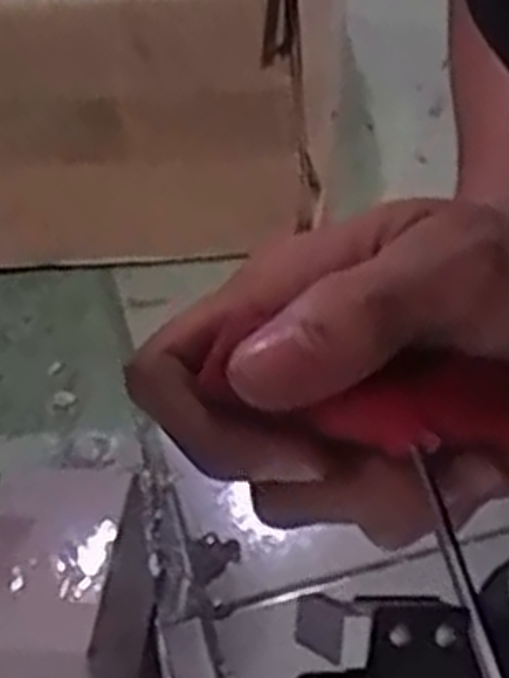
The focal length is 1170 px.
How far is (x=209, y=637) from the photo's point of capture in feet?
1.89

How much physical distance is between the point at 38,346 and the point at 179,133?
16.5cm

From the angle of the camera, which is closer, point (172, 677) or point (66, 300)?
point (172, 677)

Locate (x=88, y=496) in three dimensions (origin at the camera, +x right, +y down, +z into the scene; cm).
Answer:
(-7.7, 7.3, 54.2)

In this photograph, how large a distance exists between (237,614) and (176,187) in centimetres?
30.8

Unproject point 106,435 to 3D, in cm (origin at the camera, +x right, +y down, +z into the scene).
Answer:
(-8.7, 5.7, 68.6)

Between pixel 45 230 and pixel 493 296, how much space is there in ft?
1.81

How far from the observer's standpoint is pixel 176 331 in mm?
265

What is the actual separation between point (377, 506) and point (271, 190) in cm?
51.2

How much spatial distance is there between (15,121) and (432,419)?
52.5cm

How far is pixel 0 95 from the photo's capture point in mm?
722

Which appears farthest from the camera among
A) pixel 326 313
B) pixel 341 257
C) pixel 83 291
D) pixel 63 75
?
pixel 83 291

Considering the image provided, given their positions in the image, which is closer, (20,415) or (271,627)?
(271,627)

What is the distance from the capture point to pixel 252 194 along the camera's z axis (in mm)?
768

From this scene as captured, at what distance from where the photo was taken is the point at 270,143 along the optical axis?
0.75 metres

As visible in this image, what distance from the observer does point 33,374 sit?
2.434ft

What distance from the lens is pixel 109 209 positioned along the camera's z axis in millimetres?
780

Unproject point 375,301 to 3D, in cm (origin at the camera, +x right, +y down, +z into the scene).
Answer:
(2.6, -0.8, 24.9)

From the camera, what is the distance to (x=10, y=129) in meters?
0.73

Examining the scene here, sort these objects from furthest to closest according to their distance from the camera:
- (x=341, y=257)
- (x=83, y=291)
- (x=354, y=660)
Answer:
(x=83, y=291) → (x=341, y=257) → (x=354, y=660)

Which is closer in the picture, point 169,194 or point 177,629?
point 177,629

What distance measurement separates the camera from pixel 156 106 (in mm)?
741

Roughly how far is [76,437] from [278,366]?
464 mm
